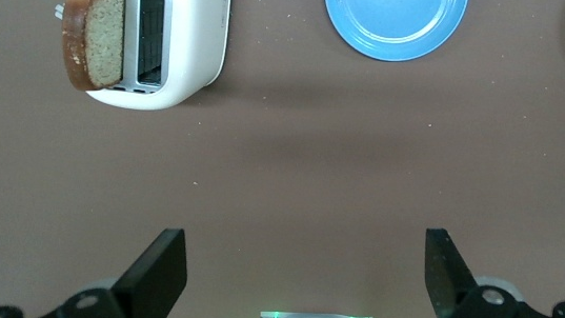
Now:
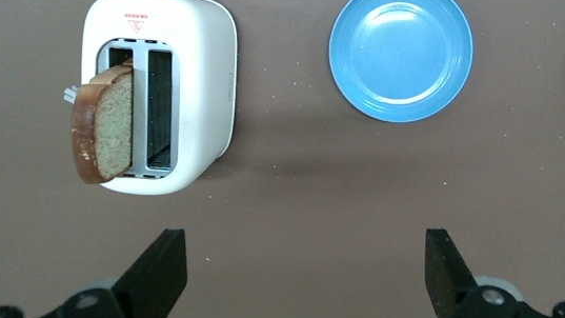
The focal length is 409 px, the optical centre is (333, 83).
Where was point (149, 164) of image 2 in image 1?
[140, 80]
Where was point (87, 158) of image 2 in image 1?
[78, 62]
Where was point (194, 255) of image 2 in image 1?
[181, 178]
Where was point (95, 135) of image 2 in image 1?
[86, 40]
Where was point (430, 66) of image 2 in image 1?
[425, 7]
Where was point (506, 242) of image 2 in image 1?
[483, 185]
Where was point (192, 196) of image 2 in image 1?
[181, 121]
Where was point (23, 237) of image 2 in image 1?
[16, 151]
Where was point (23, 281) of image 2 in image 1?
[17, 192]
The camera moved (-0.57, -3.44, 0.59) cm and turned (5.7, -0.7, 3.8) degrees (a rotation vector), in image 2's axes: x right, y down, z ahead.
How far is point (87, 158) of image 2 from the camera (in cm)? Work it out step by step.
Same point in image 1: (78, 62)
Lens distortion: small
Corrected for the turn = (78, 62) rotated by (-5.7, 0.7, -3.8) degrees = (85, 119)
Disparity in y = 119 - 158 = -39 px
Pixels from centre = 119 - 83 = 36 px
Depth = (focal length × move down - pixels from centre × move ahead) / disparity = (409 × (-3.44) - 36 × 0.59) / (-39) = (-1406.96 - 21.24) / (-39) = -1428.2 / (-39) = 36.6 cm
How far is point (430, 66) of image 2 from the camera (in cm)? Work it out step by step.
Same point in image 1: (425, 7)
Lens distortion: small
Corrected for the turn = (425, 7) rotated by (-5.7, 0.7, -3.8) degrees = (425, 42)
Disparity in y = 42 - 66 = -24 px
Pixels from centre = 42 - 83 = -41 px
Depth = (focal length × move down - pixels from centre × move ahead) / disparity = (409 × (-3.44) - (-41) × 0.59) / (-24) = (-1406.96 - (-24.19)) / (-24) = -1382.77 / (-24) = 57.6 cm
